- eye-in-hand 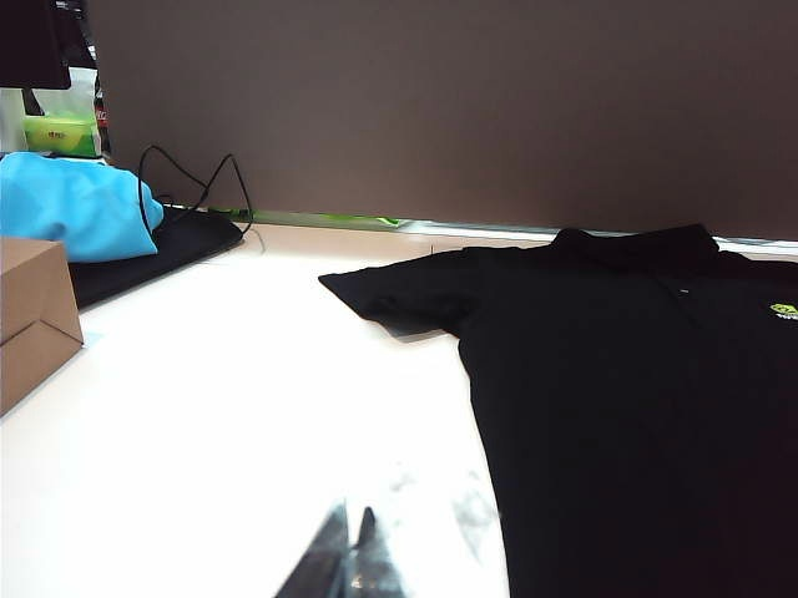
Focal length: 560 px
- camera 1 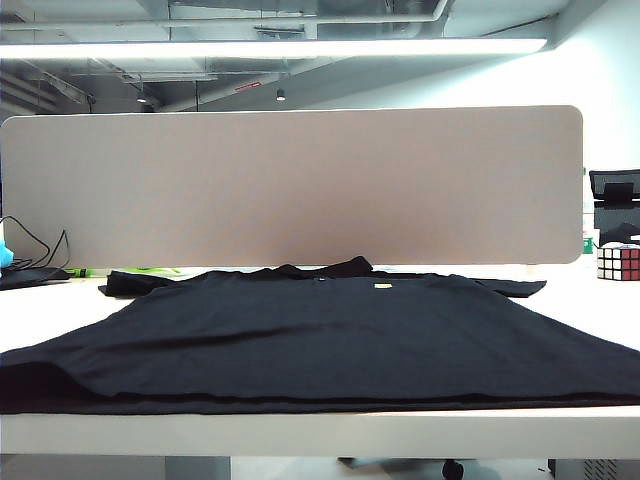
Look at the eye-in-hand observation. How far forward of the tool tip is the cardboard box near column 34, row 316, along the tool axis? 27.5 cm.
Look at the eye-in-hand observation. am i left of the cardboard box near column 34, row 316 No.
